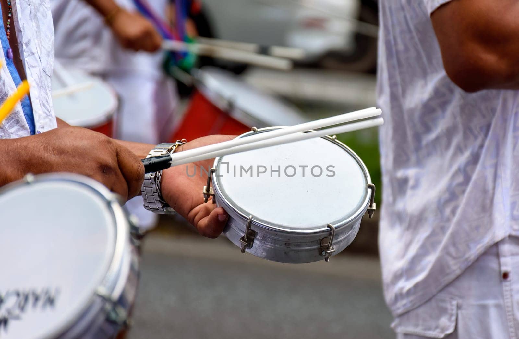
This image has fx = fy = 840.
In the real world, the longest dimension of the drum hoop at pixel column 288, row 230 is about 14.7 centimeters.
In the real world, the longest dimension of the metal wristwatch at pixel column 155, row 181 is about 7.6 centimeters.
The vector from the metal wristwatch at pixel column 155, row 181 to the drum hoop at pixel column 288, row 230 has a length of 19.8 centimeters.
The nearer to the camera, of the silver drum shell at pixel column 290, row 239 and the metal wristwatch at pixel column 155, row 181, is the silver drum shell.
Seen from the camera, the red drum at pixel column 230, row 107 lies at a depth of 153.5 centimeters.
